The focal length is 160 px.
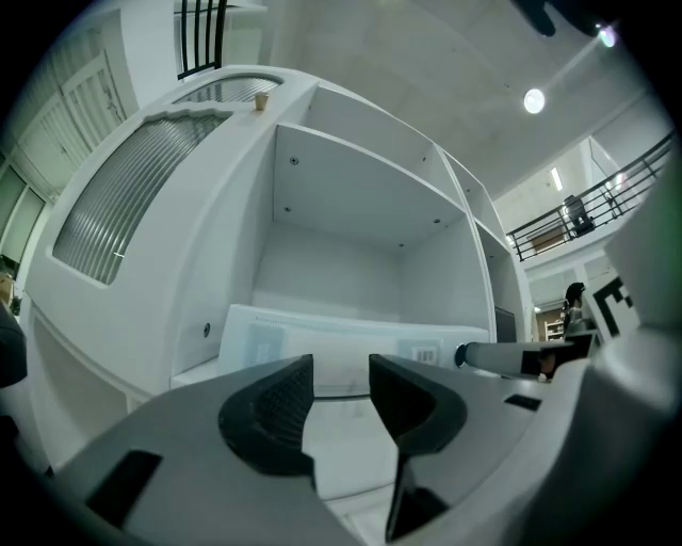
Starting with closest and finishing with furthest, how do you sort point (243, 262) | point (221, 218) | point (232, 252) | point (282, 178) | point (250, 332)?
point (250, 332) < point (221, 218) < point (232, 252) < point (243, 262) < point (282, 178)

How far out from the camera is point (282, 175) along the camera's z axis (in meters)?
0.257

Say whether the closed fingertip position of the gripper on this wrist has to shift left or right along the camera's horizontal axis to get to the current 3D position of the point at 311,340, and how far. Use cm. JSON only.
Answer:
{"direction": "left", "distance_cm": 2.8}

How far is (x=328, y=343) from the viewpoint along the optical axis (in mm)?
111

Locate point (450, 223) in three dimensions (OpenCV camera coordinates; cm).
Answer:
(25.4, -11.9, 32.0)

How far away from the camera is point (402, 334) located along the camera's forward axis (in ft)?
0.434

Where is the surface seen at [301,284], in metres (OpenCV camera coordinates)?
(-0.091, 0.021, 0.366)

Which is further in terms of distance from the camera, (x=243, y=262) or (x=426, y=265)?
(x=426, y=265)

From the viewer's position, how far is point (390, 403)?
0.073 meters

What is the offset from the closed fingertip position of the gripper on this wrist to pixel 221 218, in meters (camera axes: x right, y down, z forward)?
(-0.116, -0.105, 0.012)

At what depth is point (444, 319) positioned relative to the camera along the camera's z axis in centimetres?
29.7

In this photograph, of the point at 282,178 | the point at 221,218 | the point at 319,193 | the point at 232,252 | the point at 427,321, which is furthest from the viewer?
the point at 427,321

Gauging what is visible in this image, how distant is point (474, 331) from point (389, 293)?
28.2 centimetres

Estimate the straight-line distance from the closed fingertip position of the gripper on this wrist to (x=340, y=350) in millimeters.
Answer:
8

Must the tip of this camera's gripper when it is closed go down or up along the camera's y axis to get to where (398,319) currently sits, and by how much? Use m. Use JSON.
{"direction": "down", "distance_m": 0.072}

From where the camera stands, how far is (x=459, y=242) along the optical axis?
0.966 feet

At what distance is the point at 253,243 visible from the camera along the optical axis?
254mm

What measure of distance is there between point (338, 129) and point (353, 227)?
344 millimetres

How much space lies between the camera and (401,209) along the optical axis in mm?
312

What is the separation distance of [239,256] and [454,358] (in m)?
0.295

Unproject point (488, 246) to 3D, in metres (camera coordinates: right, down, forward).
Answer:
(0.433, -0.082, 0.368)

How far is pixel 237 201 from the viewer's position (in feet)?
0.479

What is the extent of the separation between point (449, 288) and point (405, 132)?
0.484m

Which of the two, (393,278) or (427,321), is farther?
(393,278)

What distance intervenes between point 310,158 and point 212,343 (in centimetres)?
29.1

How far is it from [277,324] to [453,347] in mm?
178

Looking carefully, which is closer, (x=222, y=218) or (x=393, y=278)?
(x=222, y=218)
